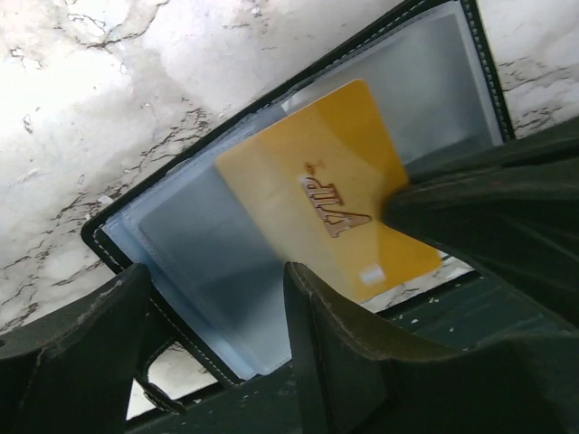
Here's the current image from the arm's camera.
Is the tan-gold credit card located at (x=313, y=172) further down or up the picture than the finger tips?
Up.
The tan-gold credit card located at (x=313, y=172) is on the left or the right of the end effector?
Right.
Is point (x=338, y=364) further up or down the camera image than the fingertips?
Down.
